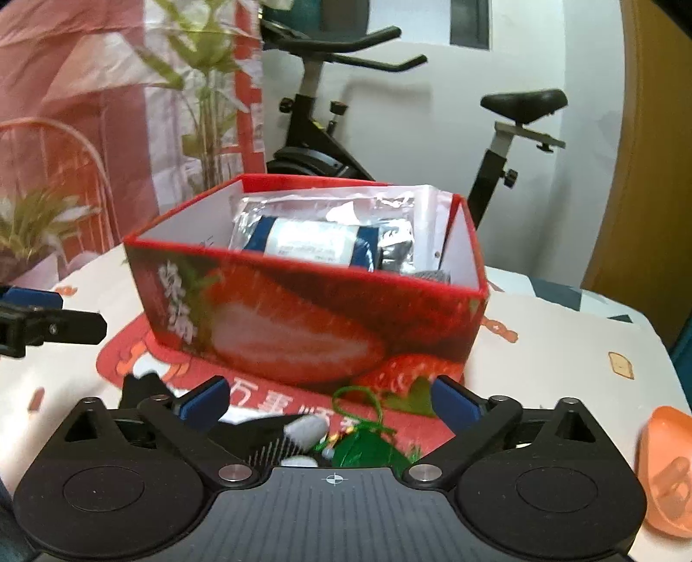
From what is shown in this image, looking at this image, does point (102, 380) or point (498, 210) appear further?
point (498, 210)

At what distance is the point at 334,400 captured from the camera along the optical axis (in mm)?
273

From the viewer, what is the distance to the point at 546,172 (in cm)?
89.2

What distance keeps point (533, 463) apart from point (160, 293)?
0.302 meters

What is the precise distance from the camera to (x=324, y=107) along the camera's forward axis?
1.055m

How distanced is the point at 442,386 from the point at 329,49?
29.37 inches

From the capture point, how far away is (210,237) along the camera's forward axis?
0.379 m

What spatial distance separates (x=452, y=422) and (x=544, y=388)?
243mm

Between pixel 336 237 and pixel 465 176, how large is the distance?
929 mm

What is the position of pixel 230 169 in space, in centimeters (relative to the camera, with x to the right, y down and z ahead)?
(-26.5, -35.2, 77.8)

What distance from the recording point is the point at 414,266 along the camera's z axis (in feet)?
1.127

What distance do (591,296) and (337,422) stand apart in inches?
18.84

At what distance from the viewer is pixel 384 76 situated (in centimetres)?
94.9

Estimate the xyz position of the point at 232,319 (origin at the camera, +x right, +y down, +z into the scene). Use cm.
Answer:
(-8.0, 1.4, 25.9)

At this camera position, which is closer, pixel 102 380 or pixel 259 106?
pixel 102 380

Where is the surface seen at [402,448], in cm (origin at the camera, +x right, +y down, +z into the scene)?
(5.7, 11.6, 23.4)

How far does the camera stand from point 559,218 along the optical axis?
0.798 metres

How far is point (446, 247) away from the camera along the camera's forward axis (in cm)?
36.9

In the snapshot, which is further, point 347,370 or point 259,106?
point 259,106

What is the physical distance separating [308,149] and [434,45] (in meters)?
0.608

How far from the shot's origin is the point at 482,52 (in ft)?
2.484

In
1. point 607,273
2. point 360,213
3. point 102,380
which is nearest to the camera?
point 102,380

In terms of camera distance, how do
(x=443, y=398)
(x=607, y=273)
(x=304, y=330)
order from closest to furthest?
(x=443, y=398)
(x=304, y=330)
(x=607, y=273)
